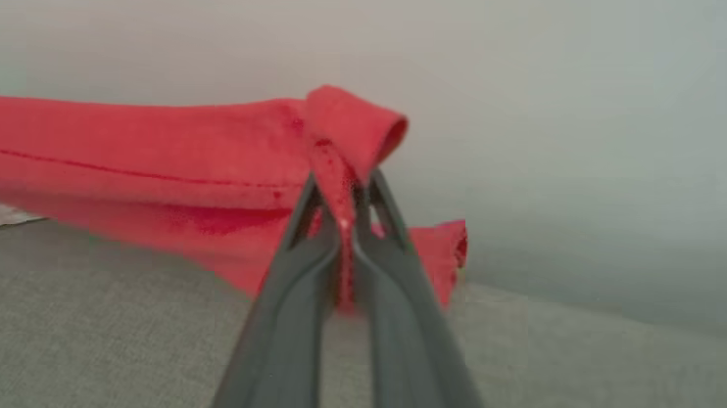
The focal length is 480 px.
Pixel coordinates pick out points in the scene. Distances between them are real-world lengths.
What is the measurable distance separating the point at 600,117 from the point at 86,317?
31.9 cm

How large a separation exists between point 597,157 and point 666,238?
0.334ft

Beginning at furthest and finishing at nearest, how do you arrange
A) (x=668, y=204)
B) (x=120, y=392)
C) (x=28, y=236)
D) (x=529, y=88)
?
1. (x=668, y=204)
2. (x=529, y=88)
3. (x=28, y=236)
4. (x=120, y=392)

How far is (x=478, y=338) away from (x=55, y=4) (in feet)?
1.144

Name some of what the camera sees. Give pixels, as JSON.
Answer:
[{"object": "garment", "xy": [105, 155]}]

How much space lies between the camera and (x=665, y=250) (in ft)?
1.276

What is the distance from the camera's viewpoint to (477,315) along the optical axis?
24.8cm

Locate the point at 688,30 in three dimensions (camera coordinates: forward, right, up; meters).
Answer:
(0.259, 0.179, 0.095)

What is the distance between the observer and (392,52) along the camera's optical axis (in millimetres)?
300

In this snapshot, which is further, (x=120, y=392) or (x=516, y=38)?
(x=516, y=38)

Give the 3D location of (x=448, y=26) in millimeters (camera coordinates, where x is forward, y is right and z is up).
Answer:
(280, 51, 107)

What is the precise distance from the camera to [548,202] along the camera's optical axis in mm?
379

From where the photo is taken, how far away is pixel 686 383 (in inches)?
9.15

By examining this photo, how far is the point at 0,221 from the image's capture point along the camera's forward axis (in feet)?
0.850

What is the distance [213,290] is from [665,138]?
29.7 centimetres

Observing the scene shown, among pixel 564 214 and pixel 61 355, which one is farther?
pixel 564 214

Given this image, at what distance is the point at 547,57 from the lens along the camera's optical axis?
0.286 meters

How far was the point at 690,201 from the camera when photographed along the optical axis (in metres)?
0.358
